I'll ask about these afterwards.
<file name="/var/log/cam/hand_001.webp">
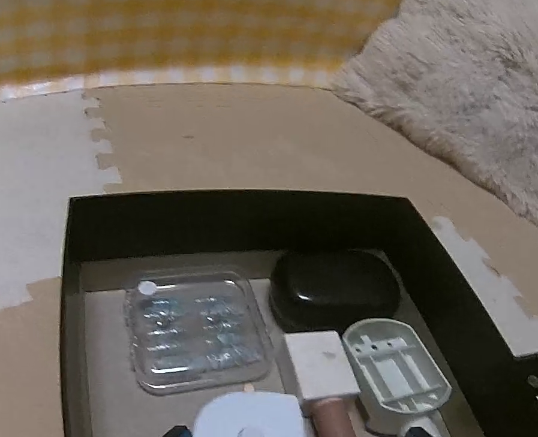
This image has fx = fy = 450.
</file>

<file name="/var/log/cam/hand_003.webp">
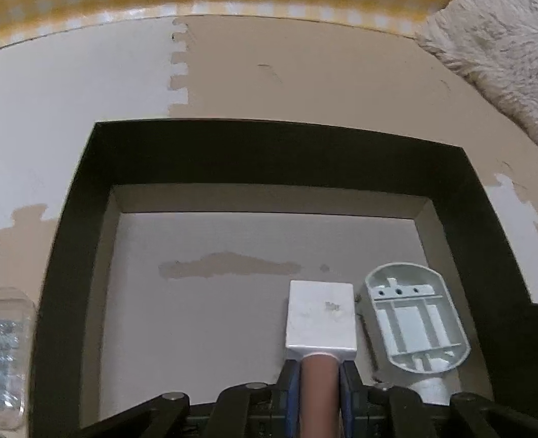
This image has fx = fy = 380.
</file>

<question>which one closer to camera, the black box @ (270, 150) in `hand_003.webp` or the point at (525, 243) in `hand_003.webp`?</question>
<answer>The black box @ (270, 150) in `hand_003.webp`.</answer>
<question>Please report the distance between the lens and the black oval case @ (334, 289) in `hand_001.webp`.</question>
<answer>24.7 cm.</answer>
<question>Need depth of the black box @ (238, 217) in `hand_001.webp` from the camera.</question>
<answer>24.8 cm.</answer>
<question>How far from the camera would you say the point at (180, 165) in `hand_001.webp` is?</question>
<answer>37.3 cm.</answer>
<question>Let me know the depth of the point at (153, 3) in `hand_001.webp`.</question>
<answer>42.4 cm.</answer>
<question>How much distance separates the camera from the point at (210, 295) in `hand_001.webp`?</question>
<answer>25.9 cm.</answer>
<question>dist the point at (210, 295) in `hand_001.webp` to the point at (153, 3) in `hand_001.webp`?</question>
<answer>33.4 cm.</answer>
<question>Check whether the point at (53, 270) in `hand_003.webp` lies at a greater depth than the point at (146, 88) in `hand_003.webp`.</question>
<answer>No.</answer>
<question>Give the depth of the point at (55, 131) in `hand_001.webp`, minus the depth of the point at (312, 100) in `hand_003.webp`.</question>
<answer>6.6 cm.</answer>
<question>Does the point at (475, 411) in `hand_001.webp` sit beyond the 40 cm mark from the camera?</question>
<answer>No.</answer>
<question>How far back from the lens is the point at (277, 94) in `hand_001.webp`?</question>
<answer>54.1 cm.</answer>
